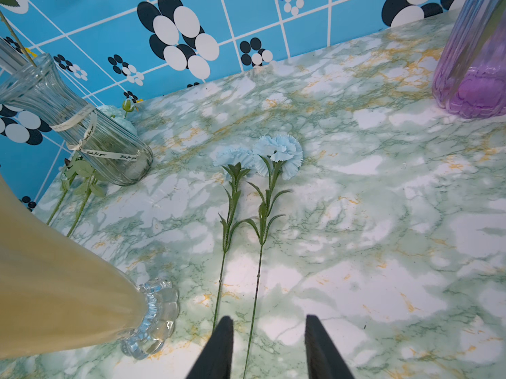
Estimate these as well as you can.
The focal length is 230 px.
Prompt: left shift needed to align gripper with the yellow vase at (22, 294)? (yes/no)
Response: yes

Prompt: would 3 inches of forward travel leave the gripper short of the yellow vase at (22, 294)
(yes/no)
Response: no

